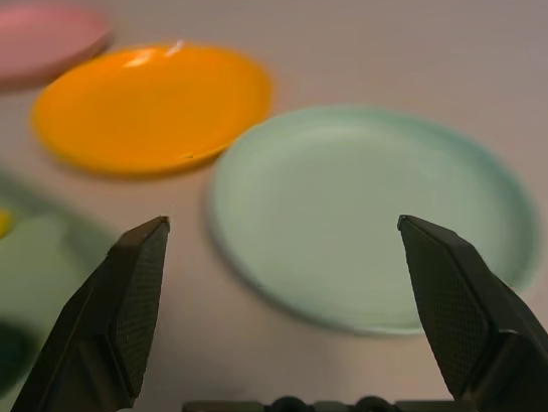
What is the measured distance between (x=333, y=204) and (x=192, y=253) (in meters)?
0.10

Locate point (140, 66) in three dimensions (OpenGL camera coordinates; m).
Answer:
(-0.133, 0.138, -0.386)

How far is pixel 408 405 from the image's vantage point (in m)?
0.07

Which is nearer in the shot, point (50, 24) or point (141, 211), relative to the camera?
point (141, 211)

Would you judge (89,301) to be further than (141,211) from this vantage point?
No

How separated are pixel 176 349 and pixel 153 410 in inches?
1.17

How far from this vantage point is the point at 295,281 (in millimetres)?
224

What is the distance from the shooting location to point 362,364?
0.20 meters

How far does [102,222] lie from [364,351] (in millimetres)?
175

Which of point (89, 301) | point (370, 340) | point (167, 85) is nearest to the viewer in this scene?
point (89, 301)

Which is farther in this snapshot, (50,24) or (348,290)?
(50,24)

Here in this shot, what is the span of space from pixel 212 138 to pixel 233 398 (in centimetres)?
19.2

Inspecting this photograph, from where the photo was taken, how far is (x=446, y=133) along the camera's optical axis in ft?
0.98

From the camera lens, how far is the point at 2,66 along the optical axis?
0.38 metres

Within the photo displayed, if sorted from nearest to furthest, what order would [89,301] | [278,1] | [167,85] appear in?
[89,301], [167,85], [278,1]

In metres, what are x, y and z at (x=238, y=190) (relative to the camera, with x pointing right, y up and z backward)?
(-0.023, 0.010, -0.261)

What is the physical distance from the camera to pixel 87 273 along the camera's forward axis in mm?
221

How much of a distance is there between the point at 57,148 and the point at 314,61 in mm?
261

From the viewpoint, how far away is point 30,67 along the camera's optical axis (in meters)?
0.38

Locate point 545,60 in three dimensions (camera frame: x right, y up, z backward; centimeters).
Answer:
(27.8, 14.8, -41.7)

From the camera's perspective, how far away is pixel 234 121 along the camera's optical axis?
0.32 meters

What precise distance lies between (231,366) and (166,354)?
33 millimetres

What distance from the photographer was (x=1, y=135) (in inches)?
12.22
